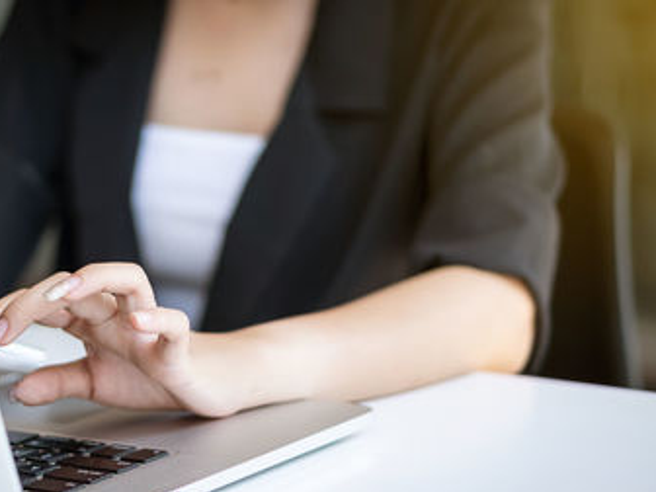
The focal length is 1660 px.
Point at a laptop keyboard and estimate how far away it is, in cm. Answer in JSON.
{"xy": [73, 463], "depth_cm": 120.8}
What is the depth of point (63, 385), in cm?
135.4
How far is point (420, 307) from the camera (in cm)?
161.9
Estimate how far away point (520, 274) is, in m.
1.706
